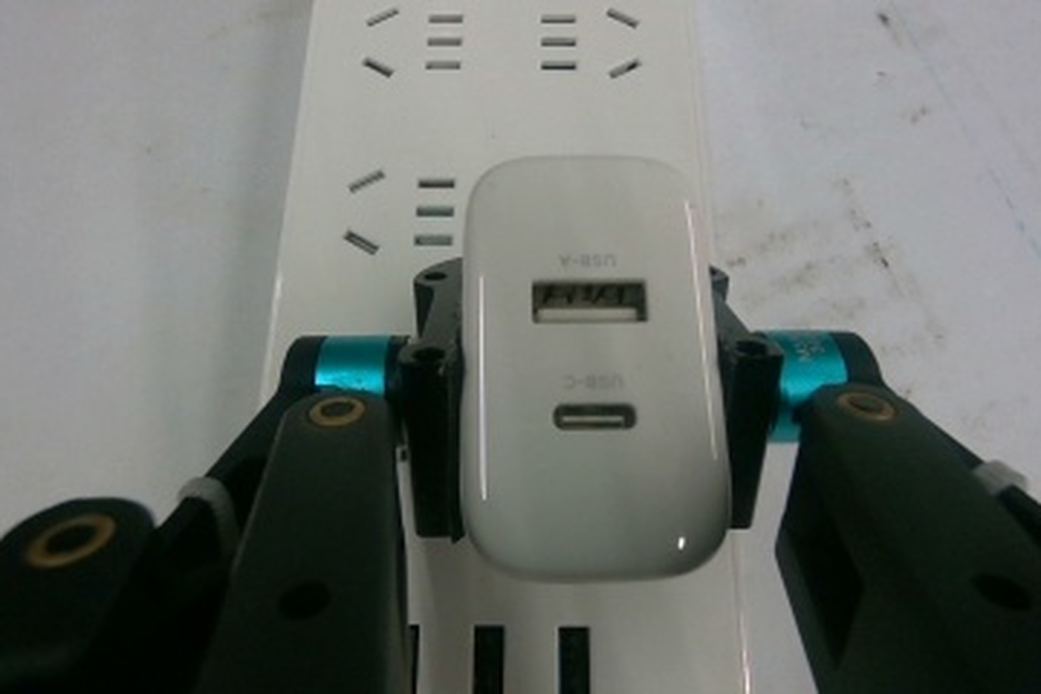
the power strip is the destination; in depth from the camera, the white charger goes farther
Sliding the power strip over to the white charger would move it in the image in this vertical direction: down.
